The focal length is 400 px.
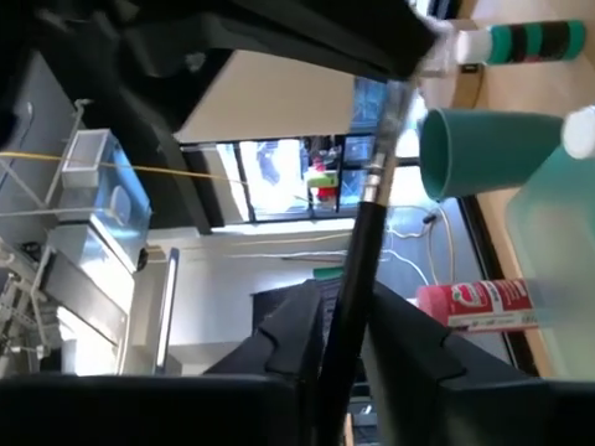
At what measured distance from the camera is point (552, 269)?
354 mm

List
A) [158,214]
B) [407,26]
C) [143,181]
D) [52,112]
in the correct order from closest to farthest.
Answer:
[407,26] < [52,112] < [143,181] < [158,214]

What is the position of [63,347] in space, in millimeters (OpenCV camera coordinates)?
(-1721, 918, 2938)

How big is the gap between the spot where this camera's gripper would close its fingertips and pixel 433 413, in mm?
53

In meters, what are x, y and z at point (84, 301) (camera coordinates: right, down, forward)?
(-1.709, 0.633, 3.216)

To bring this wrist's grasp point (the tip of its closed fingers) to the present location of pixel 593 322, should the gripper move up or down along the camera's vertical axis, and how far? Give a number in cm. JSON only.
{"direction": "down", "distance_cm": 6.7}

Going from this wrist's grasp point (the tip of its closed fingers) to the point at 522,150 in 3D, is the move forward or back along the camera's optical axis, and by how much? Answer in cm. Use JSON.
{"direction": "forward", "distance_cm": 23.1}

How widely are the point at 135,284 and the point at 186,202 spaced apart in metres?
1.11

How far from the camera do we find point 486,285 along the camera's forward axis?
0.39 metres

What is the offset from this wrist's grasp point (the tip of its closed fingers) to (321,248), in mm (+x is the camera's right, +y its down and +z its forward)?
(299, 307, 5046)

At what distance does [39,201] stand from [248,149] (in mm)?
2048

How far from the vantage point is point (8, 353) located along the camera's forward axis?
2521 mm

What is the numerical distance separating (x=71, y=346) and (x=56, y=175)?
1398 mm

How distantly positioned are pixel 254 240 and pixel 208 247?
0.57 meters

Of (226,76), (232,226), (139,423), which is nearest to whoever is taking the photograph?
(139,423)

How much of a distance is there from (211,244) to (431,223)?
279.8cm

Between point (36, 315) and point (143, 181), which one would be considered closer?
point (36, 315)

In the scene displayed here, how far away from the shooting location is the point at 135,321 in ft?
13.31

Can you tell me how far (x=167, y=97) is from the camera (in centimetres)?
16.7

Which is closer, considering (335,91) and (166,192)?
(335,91)

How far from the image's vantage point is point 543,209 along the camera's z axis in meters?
0.34

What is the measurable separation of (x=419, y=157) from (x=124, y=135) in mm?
4071

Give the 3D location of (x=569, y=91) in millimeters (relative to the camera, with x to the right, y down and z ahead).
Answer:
(246, -119, 358)

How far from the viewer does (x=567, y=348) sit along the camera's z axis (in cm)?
38.0

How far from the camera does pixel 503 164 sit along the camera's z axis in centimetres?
34.1

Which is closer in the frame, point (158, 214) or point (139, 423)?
point (139, 423)

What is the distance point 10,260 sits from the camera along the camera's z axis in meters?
2.55
